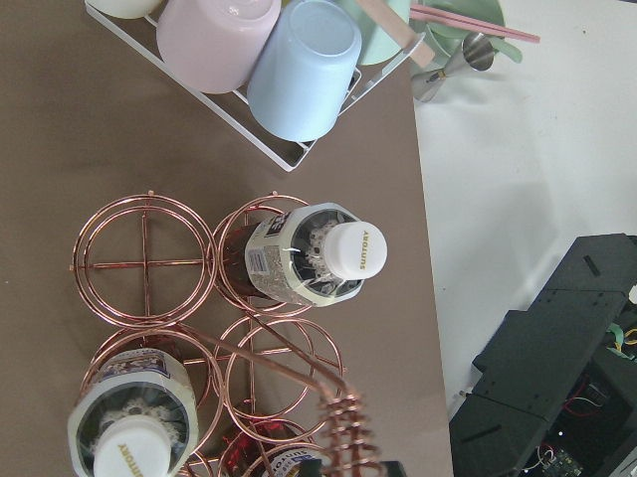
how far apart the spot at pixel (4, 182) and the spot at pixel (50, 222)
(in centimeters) That's roughly 4.5 cm.
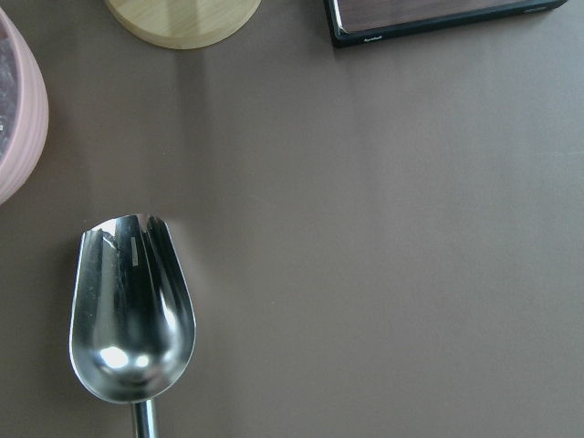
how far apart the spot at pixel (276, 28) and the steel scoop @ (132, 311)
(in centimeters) That's roughly 27.0 cm.
